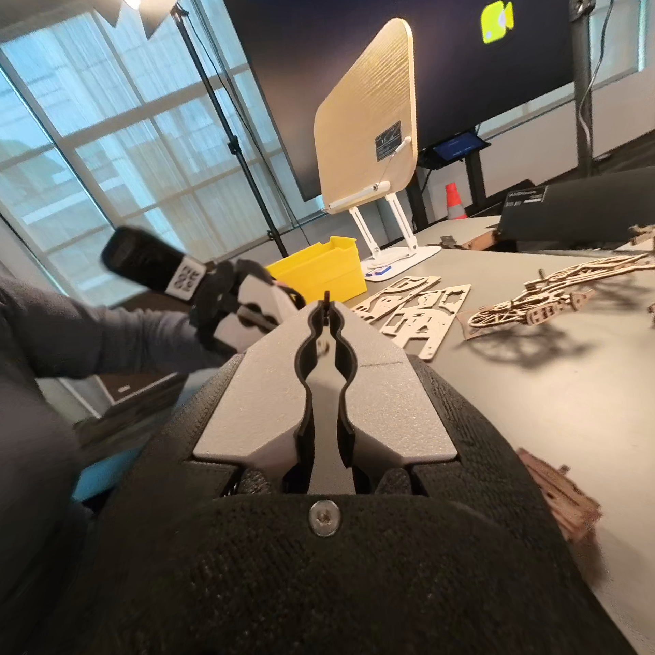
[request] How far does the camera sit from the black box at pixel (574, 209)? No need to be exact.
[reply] 430 millimetres
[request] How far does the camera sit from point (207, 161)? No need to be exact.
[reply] 2531 millimetres
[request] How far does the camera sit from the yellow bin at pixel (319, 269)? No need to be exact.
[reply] 492 millimetres
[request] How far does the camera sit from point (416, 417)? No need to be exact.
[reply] 73 millimetres
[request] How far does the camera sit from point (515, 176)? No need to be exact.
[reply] 3141 millimetres
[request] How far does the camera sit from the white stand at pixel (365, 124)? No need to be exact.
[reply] 519 millimetres
